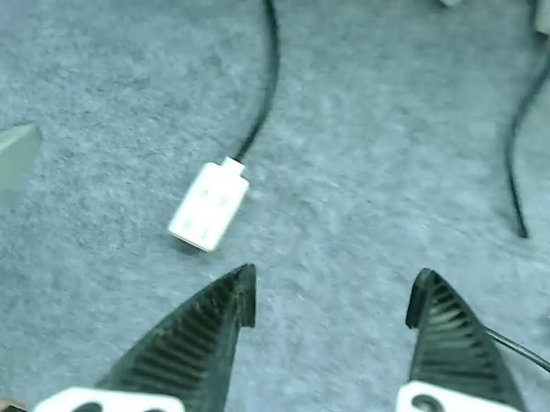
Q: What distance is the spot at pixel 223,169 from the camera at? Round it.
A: 23 centimeters
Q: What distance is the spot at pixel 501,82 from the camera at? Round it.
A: 24 centimeters
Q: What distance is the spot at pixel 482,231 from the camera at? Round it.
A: 24 centimeters
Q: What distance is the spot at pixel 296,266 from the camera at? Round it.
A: 25 centimeters
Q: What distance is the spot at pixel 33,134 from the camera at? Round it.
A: 19 centimeters
